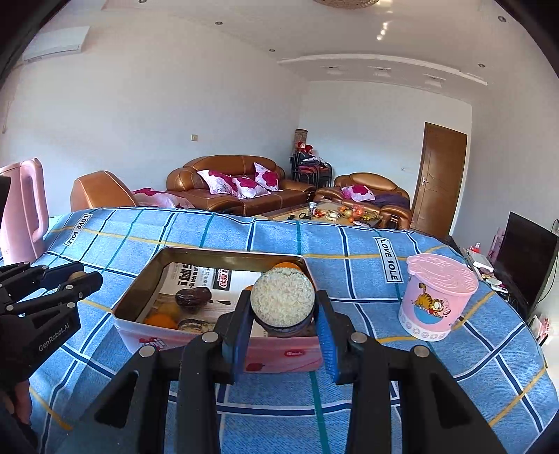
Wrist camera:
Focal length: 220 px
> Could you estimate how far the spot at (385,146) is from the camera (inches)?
The depth is 135.4 in.
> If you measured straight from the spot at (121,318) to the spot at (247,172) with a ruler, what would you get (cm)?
Looks like 299.7 cm.
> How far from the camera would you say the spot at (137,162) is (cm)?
It's about 187.0 cm away.
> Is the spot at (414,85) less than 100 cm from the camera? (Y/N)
N
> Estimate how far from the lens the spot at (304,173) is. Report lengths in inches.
It's roughly 149.1 in from the lens.
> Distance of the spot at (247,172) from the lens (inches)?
The depth is 115.8 in.
